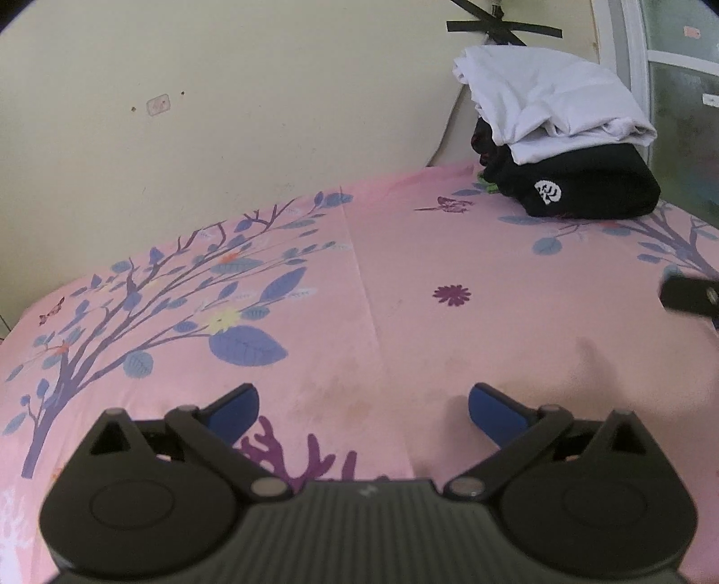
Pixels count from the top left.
camera range to the folded white garment at pixel (552, 101) (centimeters)	28.4
the cream wall at pixel (224, 112) distance to camera (centimeters)	35.3
depth reading for the folded black garment at pixel (584, 184) (centimeters)	27.0
lens-to-surface at (143, 104) distance (centimeters)	30.9
the pink bedsheet at pixel (404, 279) distance to camera (centimeters)	25.2
